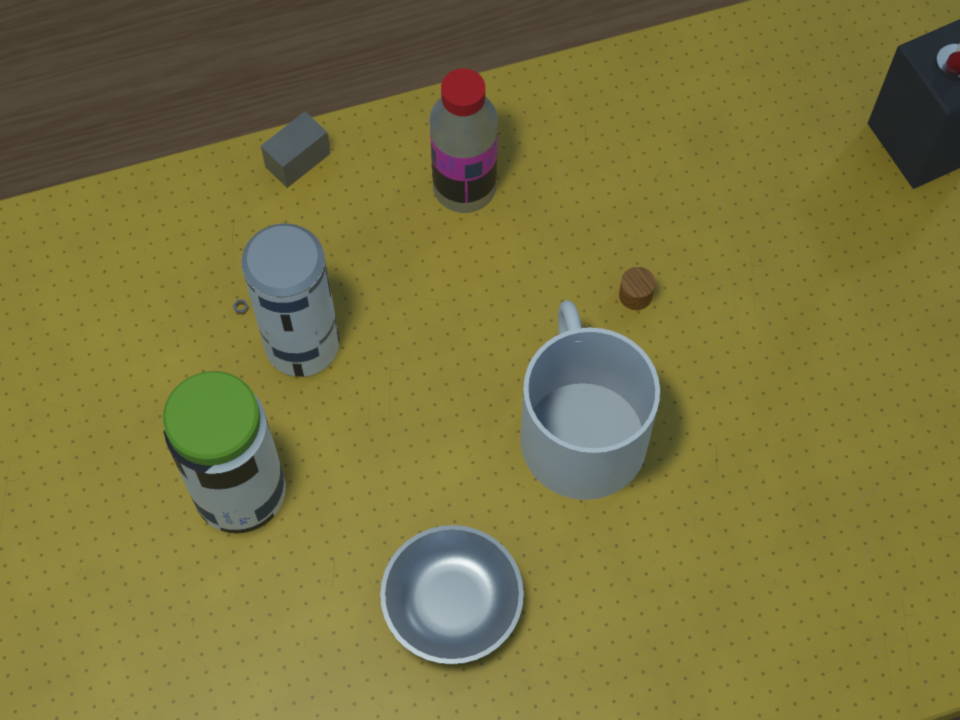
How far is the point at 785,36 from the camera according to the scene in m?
1.287

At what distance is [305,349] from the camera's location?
1.123 m

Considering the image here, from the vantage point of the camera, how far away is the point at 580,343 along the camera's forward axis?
1.099m

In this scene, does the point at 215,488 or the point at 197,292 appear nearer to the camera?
the point at 215,488

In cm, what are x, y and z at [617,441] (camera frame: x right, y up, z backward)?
(9.5, -5.6, -114.2)

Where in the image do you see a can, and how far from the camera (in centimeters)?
[291,298], 105.2 centimeters

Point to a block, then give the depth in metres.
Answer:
[296, 149], 1.209 metres

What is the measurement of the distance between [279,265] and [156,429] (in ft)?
0.576

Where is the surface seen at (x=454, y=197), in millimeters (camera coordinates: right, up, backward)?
(-19, 118, -1203)

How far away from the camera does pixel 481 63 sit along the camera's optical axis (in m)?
2.299

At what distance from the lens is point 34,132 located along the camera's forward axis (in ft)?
7.388

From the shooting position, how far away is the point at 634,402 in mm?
1142

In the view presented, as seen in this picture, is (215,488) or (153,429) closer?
(215,488)

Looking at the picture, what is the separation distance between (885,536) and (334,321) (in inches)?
15.82

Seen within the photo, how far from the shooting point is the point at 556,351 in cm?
109.7

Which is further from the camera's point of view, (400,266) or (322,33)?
(322,33)

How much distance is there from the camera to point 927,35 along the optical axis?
116.2cm

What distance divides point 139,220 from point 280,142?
0.119m

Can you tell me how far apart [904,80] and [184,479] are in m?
0.574
